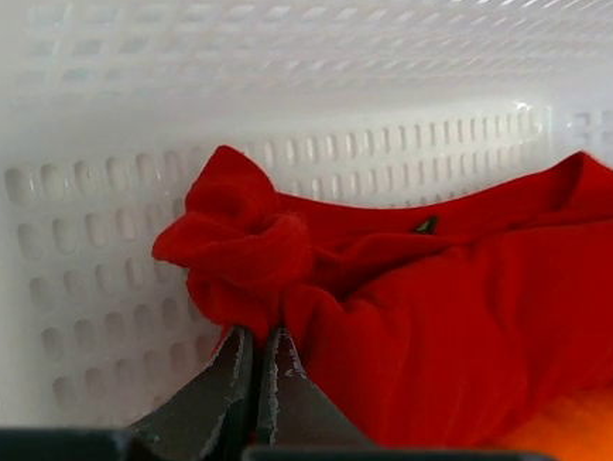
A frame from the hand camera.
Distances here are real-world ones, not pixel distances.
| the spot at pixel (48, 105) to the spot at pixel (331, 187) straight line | 0.109 m |
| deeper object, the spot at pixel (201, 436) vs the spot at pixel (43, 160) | The spot at pixel (43, 160) |
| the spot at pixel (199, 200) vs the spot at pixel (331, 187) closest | The spot at pixel (199, 200) |
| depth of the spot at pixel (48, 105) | 0.155 m |
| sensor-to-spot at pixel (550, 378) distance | 0.206 m |
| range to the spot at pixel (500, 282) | 0.212 m |
